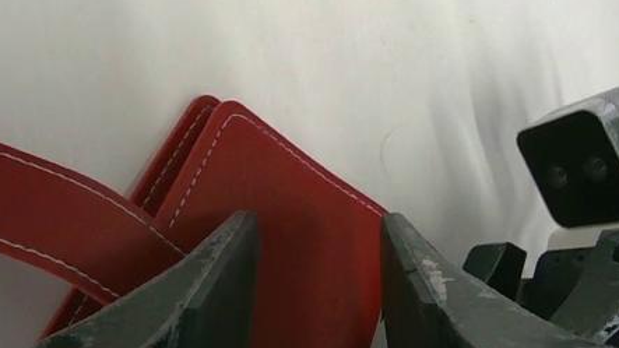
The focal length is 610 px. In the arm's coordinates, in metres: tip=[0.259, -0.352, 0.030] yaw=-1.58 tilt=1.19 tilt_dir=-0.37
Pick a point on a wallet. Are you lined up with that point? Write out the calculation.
Wallet: pixel (23, 206)
Going straight down, the gripper lands at: (273, 229)
Gap right in the picture ≈ -0.062 m
Gap up in the picture ≈ 0.003 m
Picture right, in the arm's axes = (cos(yaw), sin(yaw)) = (cos(-1.58), sin(-1.58)) = (-0.009, -1.000)
Picture up, in the arm's axes = (-sin(yaw), cos(yaw)) = (1.000, -0.009)
Move = gap right × picture right + gap up × picture up = -0.062 × (-0.009, -1.000) + 0.003 × (1.000, -0.009) = (0.004, 0.062) m
Target = tip + move = (0.259, -0.352) + (0.004, 0.062) = (0.263, -0.290) m
Length of the move = √(0.004² + 0.062²) = 0.062 m
Lined up (within 0.02 m)? 0.062 ≥ 0.02, so no
